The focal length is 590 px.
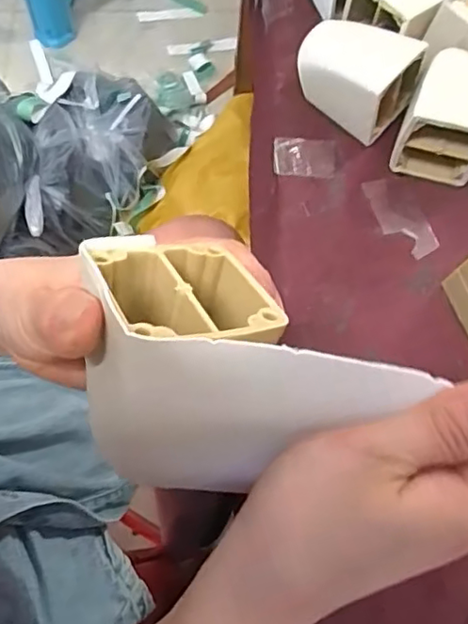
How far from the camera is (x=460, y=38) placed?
0.435 metres

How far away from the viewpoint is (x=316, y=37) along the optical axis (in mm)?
452

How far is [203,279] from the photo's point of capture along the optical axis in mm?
229

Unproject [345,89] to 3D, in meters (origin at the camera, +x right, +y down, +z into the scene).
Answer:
(0.077, -0.156, 0.429)

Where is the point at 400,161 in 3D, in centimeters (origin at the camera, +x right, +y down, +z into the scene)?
(12.2, -11.1, 44.9)

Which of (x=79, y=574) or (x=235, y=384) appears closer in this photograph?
(x=235, y=384)

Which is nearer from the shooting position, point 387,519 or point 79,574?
point 387,519

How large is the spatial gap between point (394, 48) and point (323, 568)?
36.7 centimetres

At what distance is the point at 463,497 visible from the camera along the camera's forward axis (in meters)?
0.188

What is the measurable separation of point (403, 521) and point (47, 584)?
0.314 metres

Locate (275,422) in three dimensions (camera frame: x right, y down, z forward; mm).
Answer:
(14, 39, 205)

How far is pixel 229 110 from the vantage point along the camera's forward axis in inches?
44.19

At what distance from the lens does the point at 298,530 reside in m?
0.188

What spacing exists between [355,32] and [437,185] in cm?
12.7

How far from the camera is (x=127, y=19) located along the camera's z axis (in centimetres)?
141.1

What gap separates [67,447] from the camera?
0.447 m

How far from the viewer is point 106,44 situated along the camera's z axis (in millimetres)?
1388

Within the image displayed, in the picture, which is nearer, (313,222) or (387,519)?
(387,519)

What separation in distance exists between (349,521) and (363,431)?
30mm

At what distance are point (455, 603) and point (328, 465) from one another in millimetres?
215

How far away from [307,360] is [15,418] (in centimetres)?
31.1
